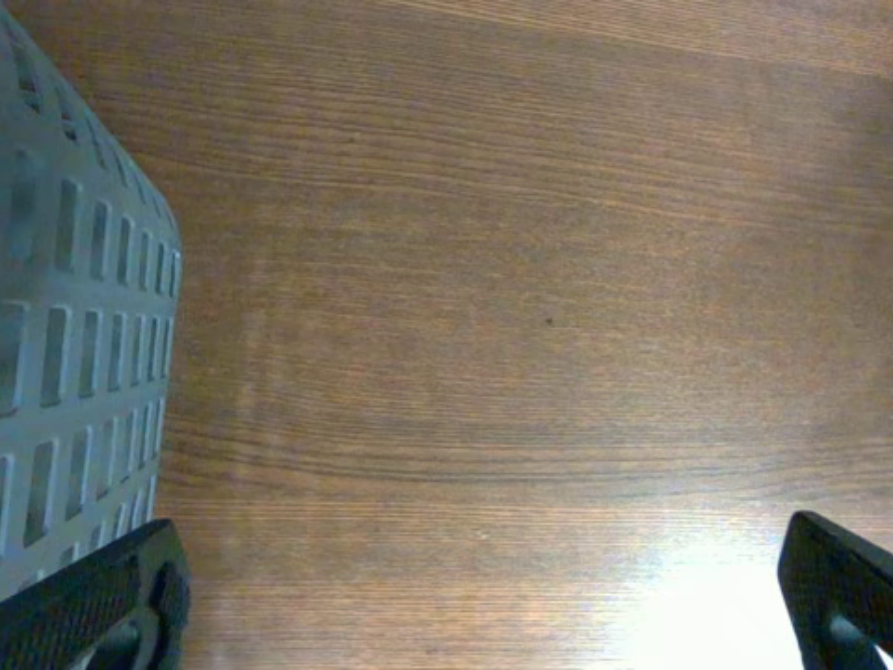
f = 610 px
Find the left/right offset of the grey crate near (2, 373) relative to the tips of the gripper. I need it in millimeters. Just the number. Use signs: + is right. -112
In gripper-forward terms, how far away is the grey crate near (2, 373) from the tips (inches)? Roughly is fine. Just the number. 2
